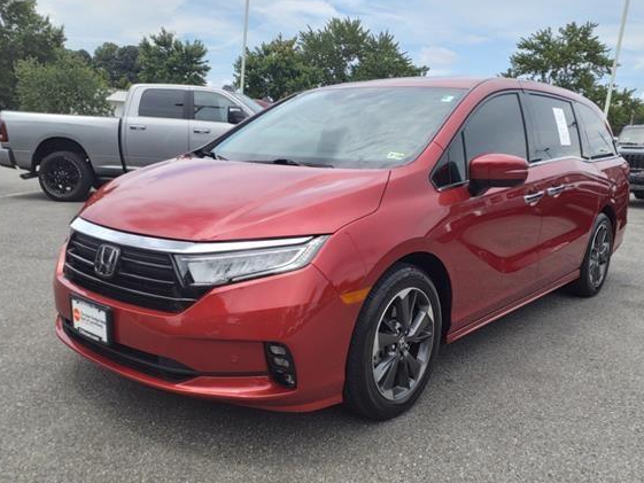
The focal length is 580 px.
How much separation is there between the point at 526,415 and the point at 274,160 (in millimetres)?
1796

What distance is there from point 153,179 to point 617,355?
292cm

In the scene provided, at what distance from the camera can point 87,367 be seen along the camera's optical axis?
10.2 feet

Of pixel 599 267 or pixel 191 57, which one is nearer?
pixel 599 267

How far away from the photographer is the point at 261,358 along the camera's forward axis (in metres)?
2.21

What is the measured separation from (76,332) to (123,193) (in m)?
0.69

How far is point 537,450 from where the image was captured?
2.45m

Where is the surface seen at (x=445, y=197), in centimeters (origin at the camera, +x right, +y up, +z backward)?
(61, 21, -283)

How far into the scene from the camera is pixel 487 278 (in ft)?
10.4

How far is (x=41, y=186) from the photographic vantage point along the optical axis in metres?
9.27

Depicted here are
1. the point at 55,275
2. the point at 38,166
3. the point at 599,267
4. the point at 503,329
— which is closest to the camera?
the point at 55,275

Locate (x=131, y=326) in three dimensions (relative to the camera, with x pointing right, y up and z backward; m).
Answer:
(-0.76, -0.34, -2.32)

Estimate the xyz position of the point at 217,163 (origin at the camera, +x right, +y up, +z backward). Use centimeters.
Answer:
(-56, 42, -310)

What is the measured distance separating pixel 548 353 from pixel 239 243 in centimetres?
225

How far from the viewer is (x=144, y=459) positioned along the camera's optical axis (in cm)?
232

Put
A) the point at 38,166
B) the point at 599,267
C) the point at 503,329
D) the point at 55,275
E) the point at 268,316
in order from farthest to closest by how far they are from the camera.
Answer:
the point at 38,166
the point at 599,267
the point at 503,329
the point at 55,275
the point at 268,316

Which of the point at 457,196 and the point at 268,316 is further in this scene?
the point at 457,196

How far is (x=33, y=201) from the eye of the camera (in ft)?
29.9

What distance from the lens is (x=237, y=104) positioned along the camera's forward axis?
901 centimetres

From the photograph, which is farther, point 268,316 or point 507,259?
point 507,259

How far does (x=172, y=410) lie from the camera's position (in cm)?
270

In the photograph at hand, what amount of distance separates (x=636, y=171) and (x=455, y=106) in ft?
37.2

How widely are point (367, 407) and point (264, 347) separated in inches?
24.2
